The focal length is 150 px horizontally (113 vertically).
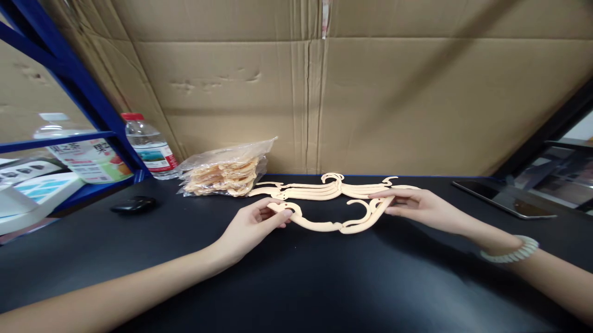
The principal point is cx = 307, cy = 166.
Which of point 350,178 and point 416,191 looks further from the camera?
point 350,178

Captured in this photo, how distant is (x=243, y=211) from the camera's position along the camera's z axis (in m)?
0.220

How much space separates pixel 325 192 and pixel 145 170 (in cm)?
53.3

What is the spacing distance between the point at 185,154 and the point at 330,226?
1.649 ft

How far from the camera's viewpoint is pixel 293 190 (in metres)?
0.371

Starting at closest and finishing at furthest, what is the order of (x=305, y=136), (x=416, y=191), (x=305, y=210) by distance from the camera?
(x=416, y=191) → (x=305, y=210) → (x=305, y=136)

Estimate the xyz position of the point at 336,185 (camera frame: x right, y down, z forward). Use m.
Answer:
(0.076, 0.068, 0.390)

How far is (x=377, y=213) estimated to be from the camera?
257mm

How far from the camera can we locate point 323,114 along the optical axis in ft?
1.244

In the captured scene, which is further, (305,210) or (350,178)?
(350,178)

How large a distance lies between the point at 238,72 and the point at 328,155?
351 mm

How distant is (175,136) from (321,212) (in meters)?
0.503

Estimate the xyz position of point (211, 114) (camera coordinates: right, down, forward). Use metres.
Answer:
(-0.262, -0.188, 0.403)

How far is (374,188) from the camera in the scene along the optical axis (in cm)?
39.3

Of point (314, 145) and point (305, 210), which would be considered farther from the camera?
point (314, 145)

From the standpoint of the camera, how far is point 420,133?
15.80 inches

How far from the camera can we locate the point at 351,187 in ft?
1.277

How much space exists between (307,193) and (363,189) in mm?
148

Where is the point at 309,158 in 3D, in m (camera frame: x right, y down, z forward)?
(0.008, -0.034, 0.459)

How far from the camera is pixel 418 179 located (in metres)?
0.476

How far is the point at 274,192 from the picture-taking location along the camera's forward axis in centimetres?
36.3

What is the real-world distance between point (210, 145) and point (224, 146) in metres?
0.042

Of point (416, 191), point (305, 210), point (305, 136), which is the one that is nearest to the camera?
point (416, 191)
